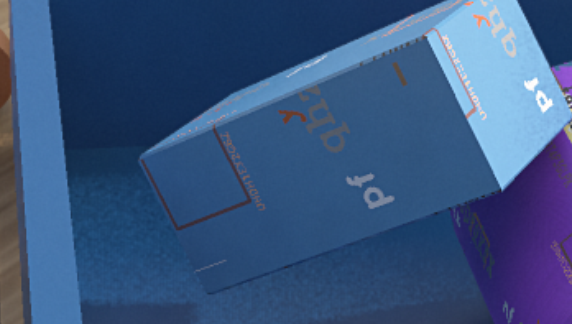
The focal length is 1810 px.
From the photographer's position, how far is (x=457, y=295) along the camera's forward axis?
50.0cm

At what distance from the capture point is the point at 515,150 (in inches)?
16.22

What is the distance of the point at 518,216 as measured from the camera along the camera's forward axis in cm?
43.2

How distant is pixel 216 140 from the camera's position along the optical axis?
43.2 cm

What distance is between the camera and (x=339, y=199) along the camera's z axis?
1.385 feet

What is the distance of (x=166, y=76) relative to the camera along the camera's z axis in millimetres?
549

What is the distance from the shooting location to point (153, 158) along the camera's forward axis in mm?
443

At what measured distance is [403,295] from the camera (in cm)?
49.9
